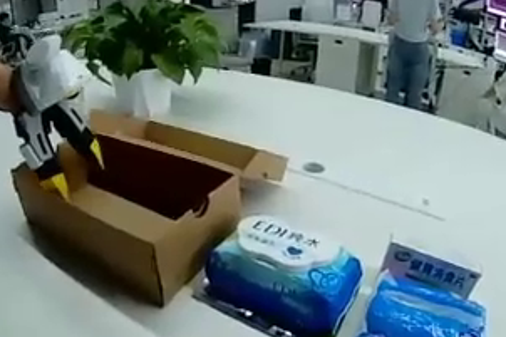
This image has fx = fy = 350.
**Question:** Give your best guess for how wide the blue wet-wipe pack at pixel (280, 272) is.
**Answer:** Roughly 9.7cm.

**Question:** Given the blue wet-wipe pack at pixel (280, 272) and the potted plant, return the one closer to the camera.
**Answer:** The blue wet-wipe pack is closest.

